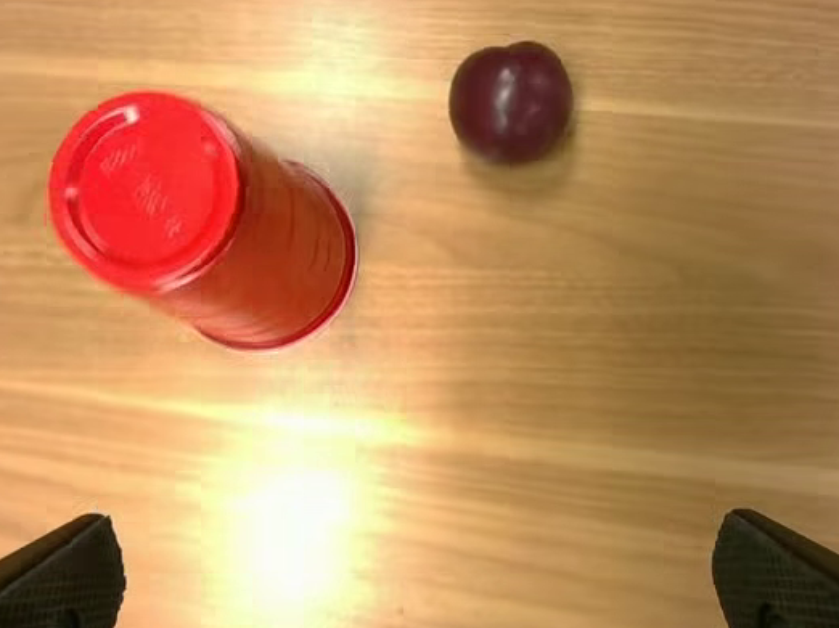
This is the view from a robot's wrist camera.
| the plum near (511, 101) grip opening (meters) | 0.052 |
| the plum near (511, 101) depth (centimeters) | 25.6 |
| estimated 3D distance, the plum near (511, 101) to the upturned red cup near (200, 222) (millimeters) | 138 |
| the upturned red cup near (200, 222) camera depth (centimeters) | 19.1 |
